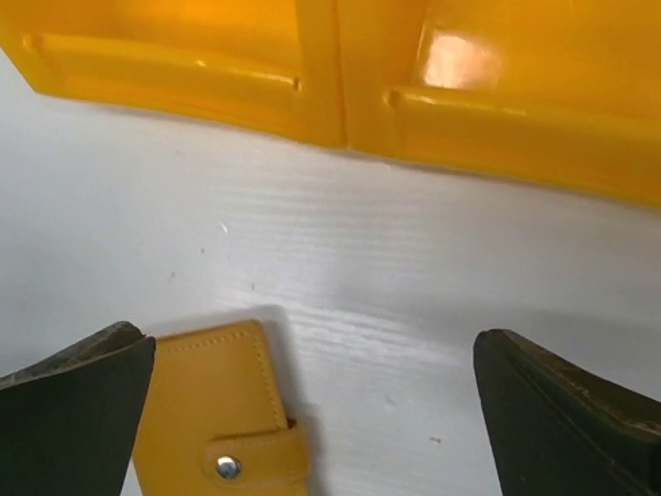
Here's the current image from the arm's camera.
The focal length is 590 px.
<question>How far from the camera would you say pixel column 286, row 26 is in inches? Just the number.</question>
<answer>8.5</answer>
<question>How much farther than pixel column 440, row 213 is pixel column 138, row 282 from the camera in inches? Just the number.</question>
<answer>1.4</answer>
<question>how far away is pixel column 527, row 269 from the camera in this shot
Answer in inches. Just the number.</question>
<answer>8.2</answer>
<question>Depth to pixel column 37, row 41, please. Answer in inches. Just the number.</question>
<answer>7.6</answer>
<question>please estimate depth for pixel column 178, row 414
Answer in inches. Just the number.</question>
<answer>9.1</answer>
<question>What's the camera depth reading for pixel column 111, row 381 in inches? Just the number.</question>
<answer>4.8</answer>
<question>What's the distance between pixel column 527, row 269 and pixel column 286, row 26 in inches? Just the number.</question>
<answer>4.9</answer>
